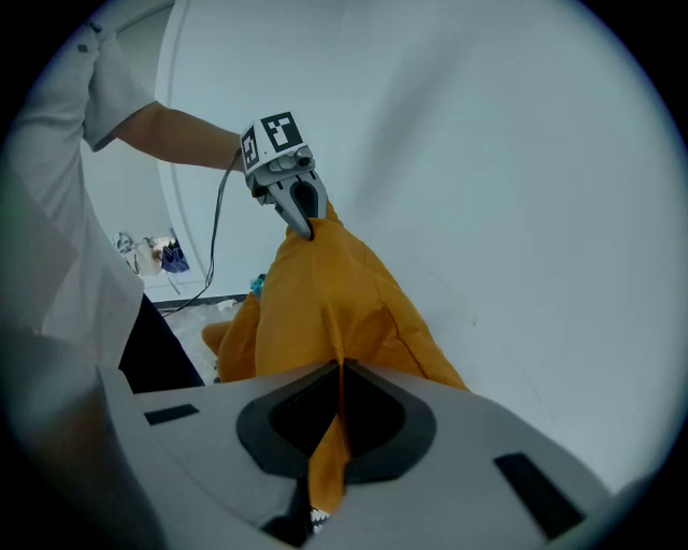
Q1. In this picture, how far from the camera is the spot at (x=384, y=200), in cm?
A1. 43.9 cm.

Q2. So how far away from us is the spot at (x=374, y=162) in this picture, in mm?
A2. 446 mm.

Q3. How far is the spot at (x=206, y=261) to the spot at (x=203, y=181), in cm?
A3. 60.1 cm.

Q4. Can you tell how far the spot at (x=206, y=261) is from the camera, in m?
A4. 1.042 m.

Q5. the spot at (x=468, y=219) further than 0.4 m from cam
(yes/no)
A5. No.

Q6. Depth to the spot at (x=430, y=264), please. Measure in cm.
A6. 31.7 cm.

